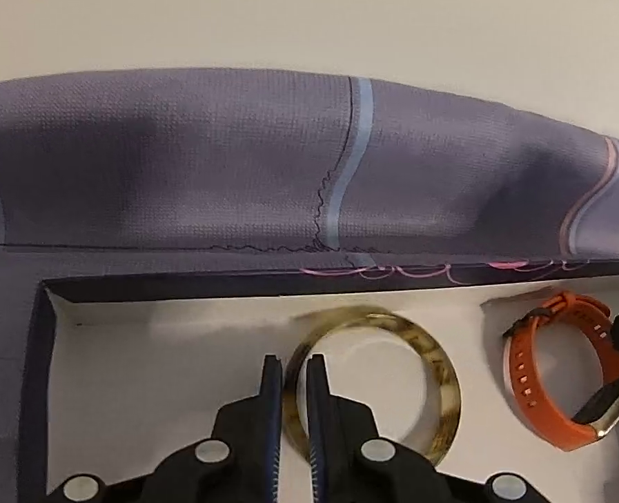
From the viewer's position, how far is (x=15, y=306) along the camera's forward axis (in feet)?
0.411

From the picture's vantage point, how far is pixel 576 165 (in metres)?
0.202

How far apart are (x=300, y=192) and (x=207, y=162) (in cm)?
4.4

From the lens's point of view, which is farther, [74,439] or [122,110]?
[122,110]

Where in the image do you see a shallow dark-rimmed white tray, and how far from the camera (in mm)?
[41, 368], 100 mm

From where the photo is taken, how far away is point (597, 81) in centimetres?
17.9

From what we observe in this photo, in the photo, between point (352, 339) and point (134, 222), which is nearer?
point (352, 339)

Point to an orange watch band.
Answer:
(524, 388)

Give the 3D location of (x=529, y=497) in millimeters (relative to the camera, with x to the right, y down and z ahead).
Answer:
(42, 46, 62)

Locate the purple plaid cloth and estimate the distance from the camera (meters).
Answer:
[151, 174], 0.162 meters

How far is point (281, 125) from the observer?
0.528ft

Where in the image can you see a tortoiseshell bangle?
[448, 395]

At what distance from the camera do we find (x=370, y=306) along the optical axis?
0.148 meters

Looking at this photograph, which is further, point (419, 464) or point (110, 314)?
point (110, 314)

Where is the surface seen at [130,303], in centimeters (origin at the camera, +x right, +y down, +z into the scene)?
(-5.4, 1.6, 12.1)

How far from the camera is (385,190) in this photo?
193mm

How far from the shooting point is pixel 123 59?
0.143m

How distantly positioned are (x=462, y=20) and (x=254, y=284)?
0.136 meters

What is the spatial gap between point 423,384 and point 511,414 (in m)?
0.041

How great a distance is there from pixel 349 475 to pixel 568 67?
20.9 centimetres

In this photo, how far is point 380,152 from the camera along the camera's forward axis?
177 millimetres
